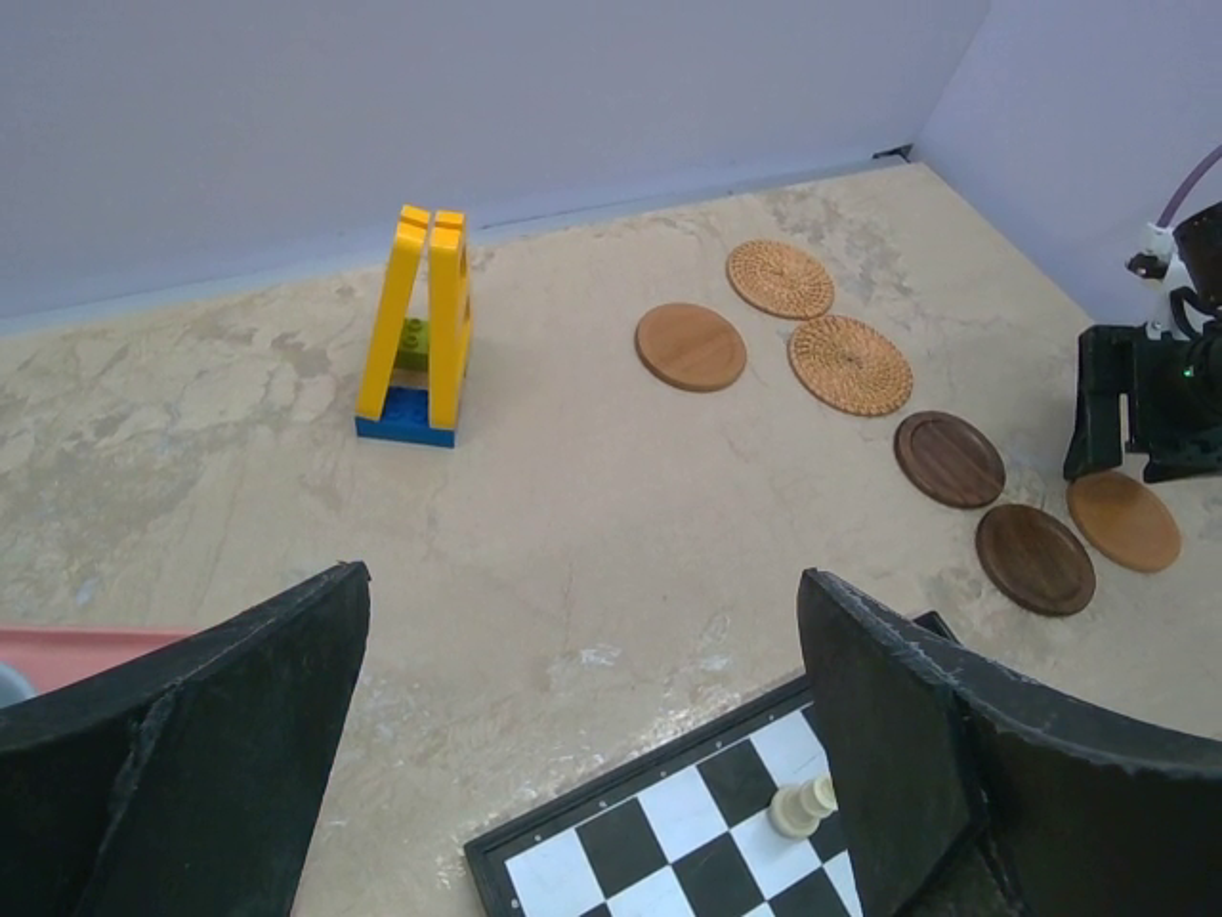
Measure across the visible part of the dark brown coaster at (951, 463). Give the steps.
Physical span ≈ 8.9 cm
Opposite edges: (906, 418), (990, 502)
Span in pixels = √((990 - 906)² + (502 - 418)²) = 119 px
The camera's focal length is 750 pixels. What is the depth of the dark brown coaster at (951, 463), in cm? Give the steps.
Depth = focal length · physical span / span in pixels = 750 · 8.9 / 119 = 56.1 cm
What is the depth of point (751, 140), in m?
0.743
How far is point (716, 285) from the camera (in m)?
0.649
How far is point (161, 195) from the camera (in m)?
0.498
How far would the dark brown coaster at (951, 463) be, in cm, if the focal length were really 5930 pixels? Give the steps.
Depth = focal length · physical span / span in pixels = 5930 · 8.9 / 119 = 443.5 cm
